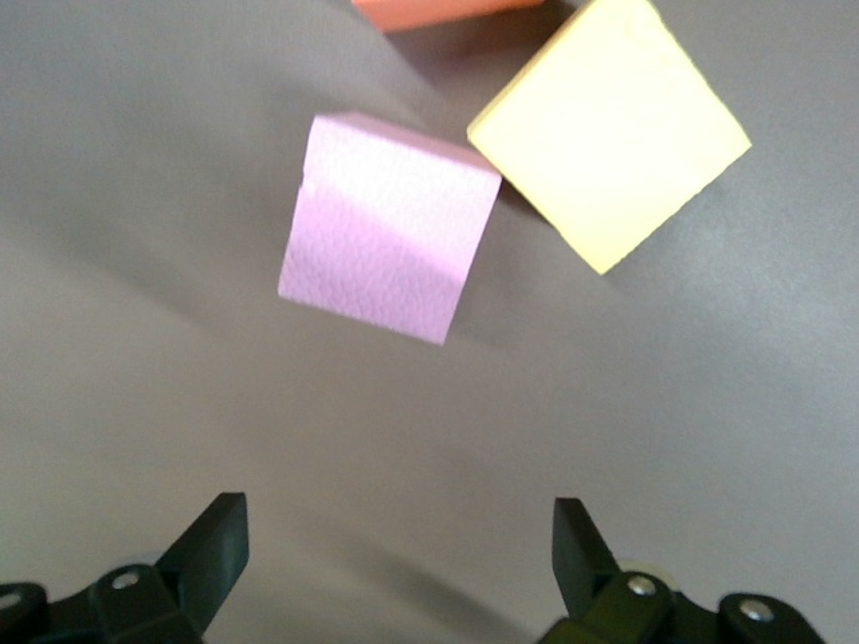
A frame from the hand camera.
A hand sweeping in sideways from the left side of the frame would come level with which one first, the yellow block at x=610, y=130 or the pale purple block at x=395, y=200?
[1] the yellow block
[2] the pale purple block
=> 2
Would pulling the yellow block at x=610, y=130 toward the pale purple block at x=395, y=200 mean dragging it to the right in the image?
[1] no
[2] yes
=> 1
